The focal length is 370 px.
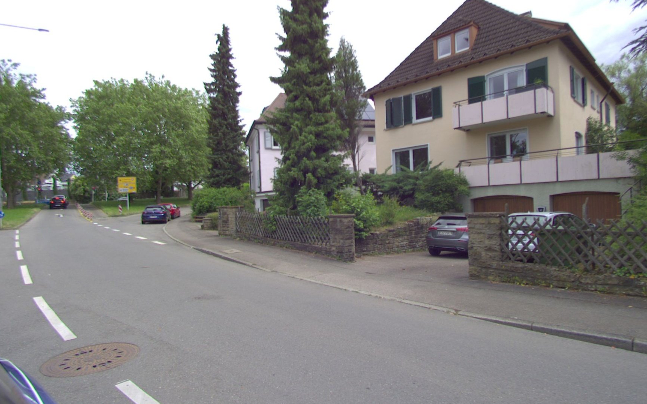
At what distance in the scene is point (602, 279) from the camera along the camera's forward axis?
5.64 metres

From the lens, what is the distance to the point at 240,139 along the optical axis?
33.3 meters

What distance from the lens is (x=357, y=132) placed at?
18.7 m

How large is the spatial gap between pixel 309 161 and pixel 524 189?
8757mm

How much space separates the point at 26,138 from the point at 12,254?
42614mm

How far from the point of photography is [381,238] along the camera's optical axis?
12550 millimetres

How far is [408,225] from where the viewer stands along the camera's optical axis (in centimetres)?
1351

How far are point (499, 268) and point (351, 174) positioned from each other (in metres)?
7.65

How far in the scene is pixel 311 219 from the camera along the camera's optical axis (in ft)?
37.0

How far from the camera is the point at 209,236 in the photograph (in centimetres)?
1776

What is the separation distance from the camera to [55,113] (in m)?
53.9

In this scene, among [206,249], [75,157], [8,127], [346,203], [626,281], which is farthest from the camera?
[75,157]

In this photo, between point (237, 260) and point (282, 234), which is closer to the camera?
point (237, 260)

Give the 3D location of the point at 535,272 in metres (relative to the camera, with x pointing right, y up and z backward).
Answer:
(3.67, -1.18, -6.42)

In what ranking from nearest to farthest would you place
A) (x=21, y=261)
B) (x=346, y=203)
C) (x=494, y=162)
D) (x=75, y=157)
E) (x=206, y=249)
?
(x=21, y=261)
(x=206, y=249)
(x=346, y=203)
(x=494, y=162)
(x=75, y=157)

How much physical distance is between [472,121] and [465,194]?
3.14 metres

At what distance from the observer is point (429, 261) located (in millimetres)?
10457

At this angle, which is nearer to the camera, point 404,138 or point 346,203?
point 346,203

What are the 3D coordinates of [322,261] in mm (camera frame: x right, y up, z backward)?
(-20, -1530, -9932)

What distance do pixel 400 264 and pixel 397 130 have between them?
1255 cm

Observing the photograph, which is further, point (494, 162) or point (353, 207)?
point (494, 162)

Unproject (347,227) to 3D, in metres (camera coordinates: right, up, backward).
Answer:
(0.65, -0.68, -10.11)

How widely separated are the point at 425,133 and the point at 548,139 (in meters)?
5.86
